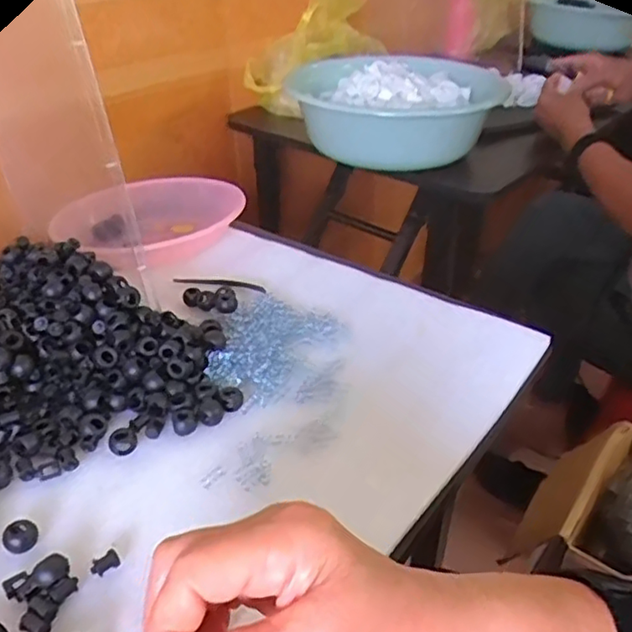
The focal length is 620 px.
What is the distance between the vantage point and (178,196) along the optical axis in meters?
0.691

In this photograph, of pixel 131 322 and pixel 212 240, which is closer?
pixel 131 322

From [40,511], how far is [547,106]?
32.60 inches

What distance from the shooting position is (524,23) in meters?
1.112

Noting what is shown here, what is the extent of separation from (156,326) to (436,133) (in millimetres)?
443

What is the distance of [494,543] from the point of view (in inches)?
51.98

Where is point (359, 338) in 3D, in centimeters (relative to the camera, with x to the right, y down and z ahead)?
(3.5, 1.8, 50.5)

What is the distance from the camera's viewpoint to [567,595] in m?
0.281

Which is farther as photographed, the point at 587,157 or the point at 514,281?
the point at 514,281

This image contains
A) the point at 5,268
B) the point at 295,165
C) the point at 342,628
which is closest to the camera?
the point at 342,628

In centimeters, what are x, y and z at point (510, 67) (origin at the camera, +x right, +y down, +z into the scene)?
(36.3, -46.3, 115.6)

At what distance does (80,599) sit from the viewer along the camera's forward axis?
319 mm

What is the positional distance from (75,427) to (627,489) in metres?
0.567

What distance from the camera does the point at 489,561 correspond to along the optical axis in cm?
133.0

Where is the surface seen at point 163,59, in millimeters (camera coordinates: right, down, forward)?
(-246, -415, 1002)

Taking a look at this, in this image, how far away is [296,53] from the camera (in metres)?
0.900

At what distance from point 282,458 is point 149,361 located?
0.122 metres

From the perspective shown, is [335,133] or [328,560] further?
[335,133]

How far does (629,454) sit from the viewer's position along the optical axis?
68.7 cm

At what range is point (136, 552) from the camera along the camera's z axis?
33.9 centimetres

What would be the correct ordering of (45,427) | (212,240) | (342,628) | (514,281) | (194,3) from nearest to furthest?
(342,628)
(45,427)
(212,240)
(194,3)
(514,281)

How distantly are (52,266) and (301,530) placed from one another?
33.9 centimetres
